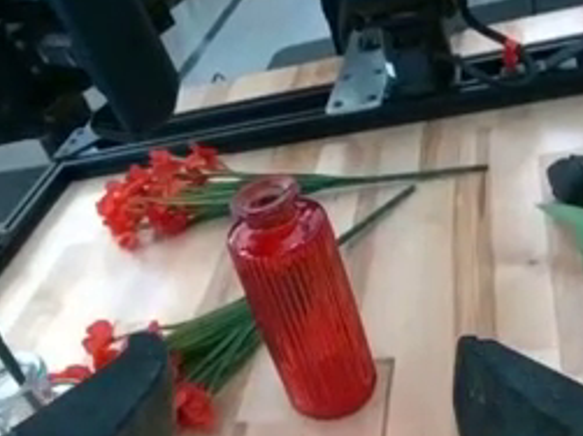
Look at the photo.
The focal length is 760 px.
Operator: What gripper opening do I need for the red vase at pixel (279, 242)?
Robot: 49 mm
